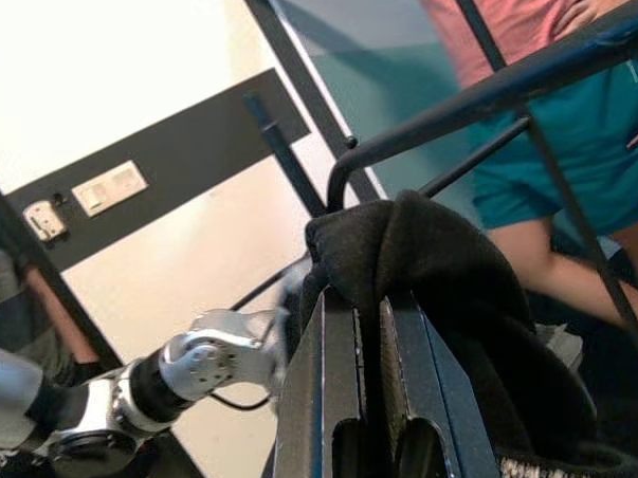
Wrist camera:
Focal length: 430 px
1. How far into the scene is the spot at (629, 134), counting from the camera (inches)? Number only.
32.7
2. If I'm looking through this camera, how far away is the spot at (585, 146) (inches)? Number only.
32.7
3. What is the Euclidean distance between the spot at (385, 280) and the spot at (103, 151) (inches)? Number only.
44.9
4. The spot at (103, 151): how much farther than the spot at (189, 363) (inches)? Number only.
28.4
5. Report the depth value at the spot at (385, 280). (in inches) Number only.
3.5
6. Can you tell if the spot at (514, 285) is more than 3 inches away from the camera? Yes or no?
yes
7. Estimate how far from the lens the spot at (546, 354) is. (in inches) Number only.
4.3
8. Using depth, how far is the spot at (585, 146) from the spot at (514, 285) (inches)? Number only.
34.8
